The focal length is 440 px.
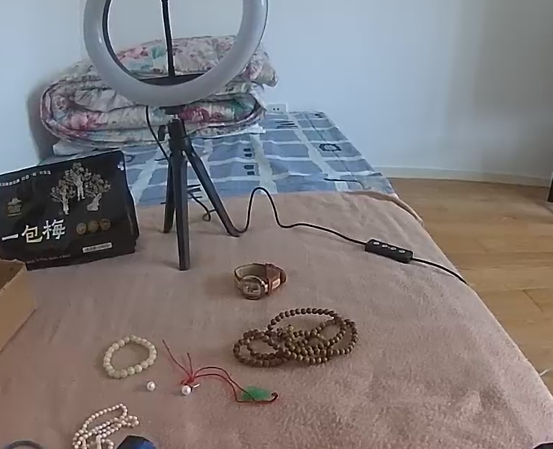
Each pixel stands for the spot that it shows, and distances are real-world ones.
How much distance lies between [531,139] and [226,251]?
6.306ft

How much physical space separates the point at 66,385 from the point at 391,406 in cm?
32.2

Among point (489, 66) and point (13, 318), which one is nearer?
point (13, 318)

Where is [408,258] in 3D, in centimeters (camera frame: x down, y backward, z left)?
(4.5, -59.5, -18.4)

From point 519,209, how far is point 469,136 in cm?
44.0

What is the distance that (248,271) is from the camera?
1.858ft

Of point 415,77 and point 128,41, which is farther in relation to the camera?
point 415,77

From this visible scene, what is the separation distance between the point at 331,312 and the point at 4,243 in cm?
51.0

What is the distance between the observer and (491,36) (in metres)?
1.725

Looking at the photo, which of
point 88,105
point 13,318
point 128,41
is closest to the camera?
point 13,318

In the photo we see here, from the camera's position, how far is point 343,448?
0.316 metres

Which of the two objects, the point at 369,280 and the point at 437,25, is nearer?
the point at 369,280

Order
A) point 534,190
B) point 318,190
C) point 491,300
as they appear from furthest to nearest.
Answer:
point 534,190
point 491,300
point 318,190

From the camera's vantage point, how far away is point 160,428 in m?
0.342

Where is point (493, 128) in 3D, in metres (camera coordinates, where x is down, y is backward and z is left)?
(-0.507, -1.913, -1.017)

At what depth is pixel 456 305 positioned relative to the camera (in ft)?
1.643

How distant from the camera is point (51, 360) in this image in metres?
0.424

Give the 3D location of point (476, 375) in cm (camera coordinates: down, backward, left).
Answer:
(14.6, -38.4, -19.8)

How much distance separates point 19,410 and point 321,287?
0.380 meters

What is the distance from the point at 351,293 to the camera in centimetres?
52.3

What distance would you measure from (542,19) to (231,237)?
194.5 cm

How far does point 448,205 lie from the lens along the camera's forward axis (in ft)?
5.614

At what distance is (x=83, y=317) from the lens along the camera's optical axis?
1.625 ft
